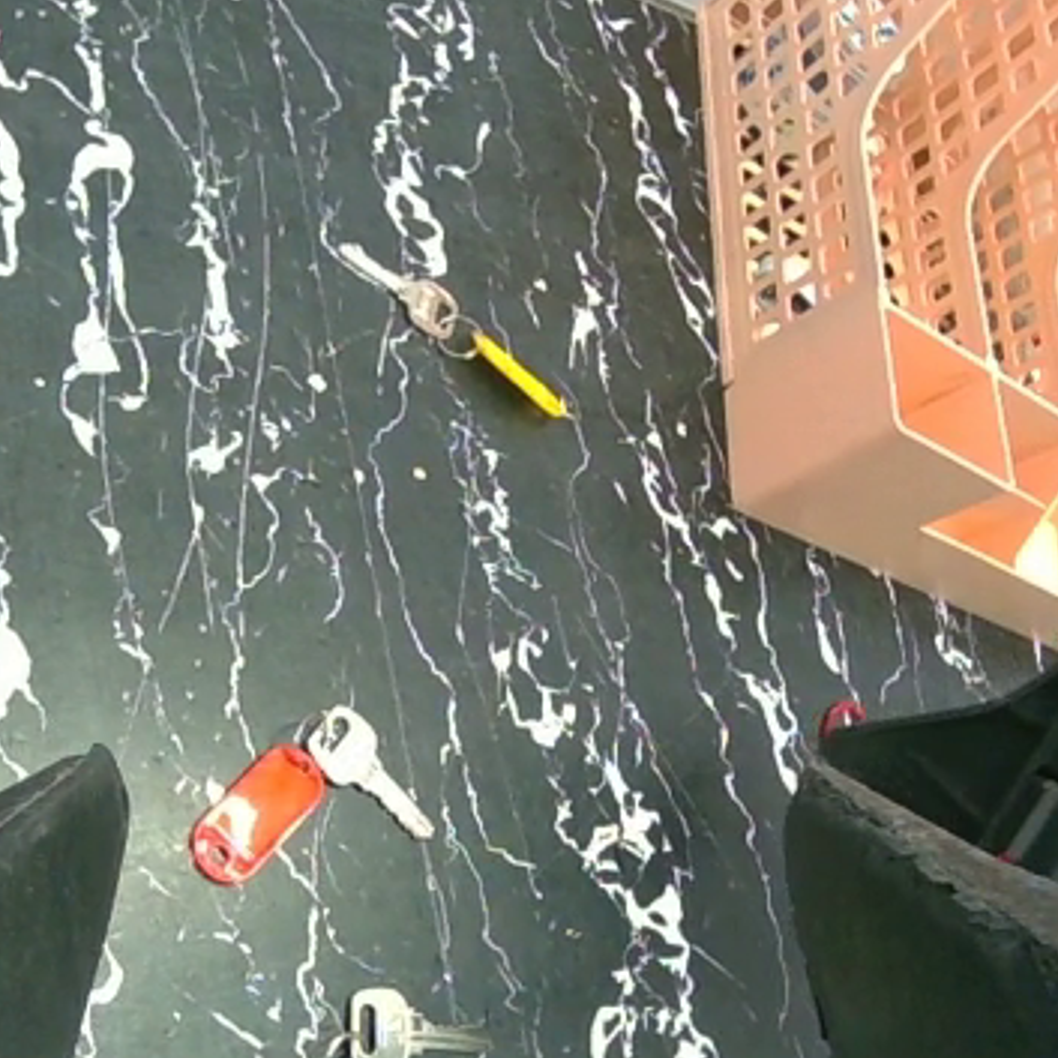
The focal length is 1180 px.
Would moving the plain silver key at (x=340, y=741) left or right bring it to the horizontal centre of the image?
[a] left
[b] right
b
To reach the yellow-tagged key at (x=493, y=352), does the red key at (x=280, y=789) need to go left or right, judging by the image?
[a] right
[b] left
a
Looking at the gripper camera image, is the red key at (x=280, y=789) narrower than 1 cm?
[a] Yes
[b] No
b
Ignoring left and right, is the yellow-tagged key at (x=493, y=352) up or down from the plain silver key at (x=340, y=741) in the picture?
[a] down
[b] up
b
